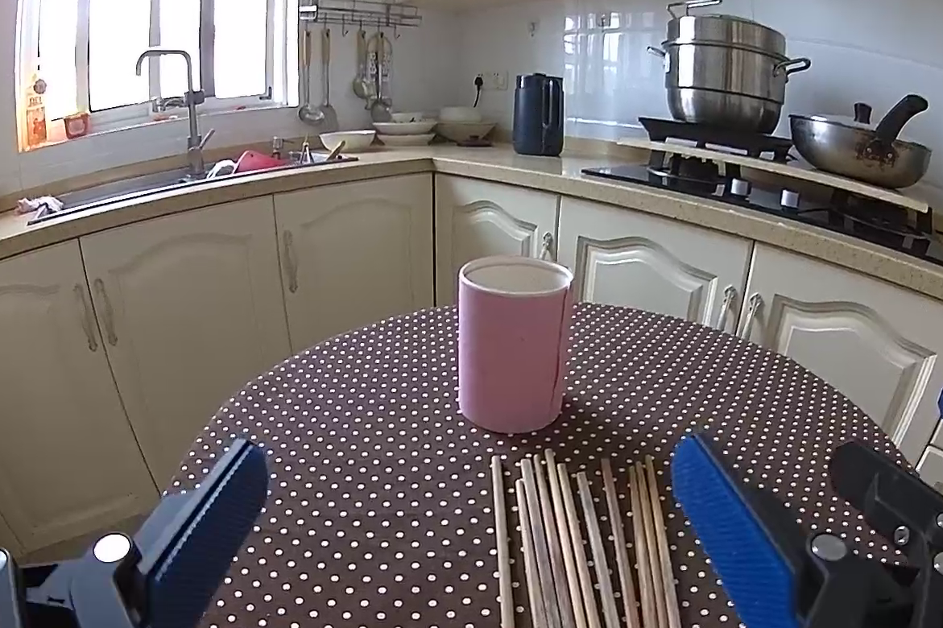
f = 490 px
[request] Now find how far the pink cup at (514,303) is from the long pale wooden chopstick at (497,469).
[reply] Around 11 cm.
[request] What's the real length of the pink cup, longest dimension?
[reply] Roughly 14 cm at its longest.
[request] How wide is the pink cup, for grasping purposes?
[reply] Roughly 8 cm.
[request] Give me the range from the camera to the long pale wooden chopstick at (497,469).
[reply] Its depth is about 31 cm.
